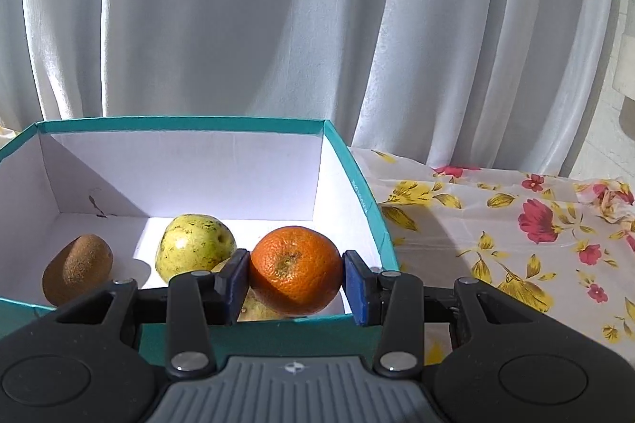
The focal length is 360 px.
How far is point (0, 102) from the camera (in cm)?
38.5
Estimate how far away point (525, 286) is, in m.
0.278
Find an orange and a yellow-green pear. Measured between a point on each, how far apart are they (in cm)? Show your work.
Orange: pixel (294, 270), depth ≈ 11.5 cm
Yellow-green pear: pixel (194, 245), depth ≈ 23.7 cm
Offset across the image ≈ 7.2 cm
Depth offset = 23.7 - 11.5 = 12.2 cm
Distance = √(offset across the image² + depth offset²) = √(7.2² + 12.2²) = 14.2 cm
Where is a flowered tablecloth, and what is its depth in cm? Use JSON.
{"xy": [527, 233], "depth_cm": 34.9}
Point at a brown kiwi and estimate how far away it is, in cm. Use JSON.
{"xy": [77, 268], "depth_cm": 22.2}
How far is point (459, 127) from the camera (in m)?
0.459
